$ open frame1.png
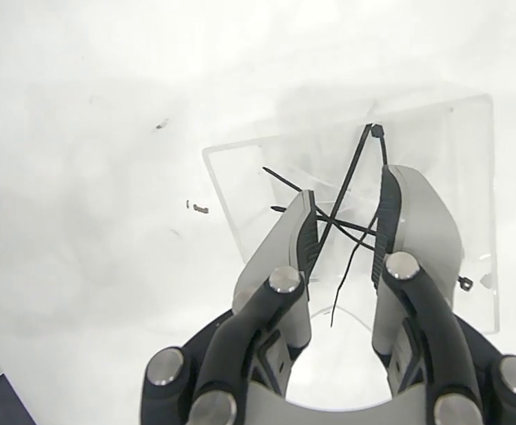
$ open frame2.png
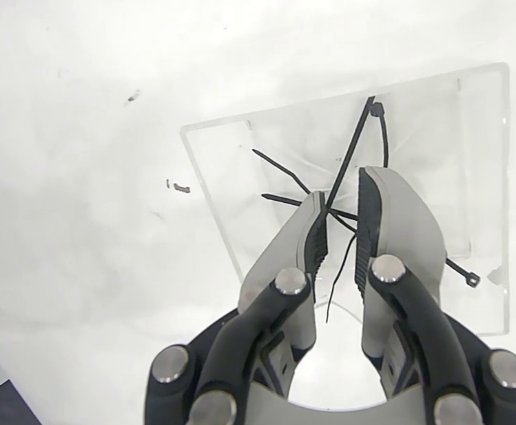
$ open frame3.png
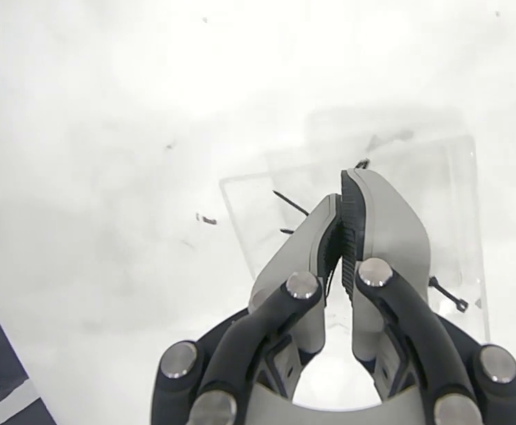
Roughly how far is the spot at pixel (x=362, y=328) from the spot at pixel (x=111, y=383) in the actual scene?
approximately 26.0 cm

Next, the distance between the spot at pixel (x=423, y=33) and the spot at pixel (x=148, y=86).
approximately 12.8 cm

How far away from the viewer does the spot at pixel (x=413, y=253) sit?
approximately 9.0 cm

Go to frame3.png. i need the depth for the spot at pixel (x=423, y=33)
approximately 11.4 cm

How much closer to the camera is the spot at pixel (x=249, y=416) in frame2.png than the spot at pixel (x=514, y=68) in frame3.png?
4.3 cm

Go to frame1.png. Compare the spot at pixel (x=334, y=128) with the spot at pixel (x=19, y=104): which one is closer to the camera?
the spot at pixel (x=334, y=128)

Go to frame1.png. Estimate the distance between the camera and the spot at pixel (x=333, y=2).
approximately 11.2 cm

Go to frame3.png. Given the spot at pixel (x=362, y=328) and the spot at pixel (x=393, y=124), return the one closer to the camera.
the spot at pixel (x=362, y=328)

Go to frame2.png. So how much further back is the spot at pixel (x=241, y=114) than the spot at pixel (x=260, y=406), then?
approximately 7.0 cm

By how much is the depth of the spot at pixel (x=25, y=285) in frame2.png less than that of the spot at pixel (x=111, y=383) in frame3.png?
4.6 cm

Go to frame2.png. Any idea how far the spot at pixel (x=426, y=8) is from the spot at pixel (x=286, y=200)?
approximately 9.0 cm

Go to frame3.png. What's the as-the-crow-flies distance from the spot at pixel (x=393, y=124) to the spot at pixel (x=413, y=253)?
approximately 6.7 cm

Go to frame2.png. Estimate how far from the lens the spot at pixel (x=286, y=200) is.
approximately 14.5 cm

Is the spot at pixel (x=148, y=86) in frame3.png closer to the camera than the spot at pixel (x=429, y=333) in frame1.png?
nope

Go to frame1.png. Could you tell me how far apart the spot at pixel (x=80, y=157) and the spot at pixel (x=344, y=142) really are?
approximately 13.2 cm

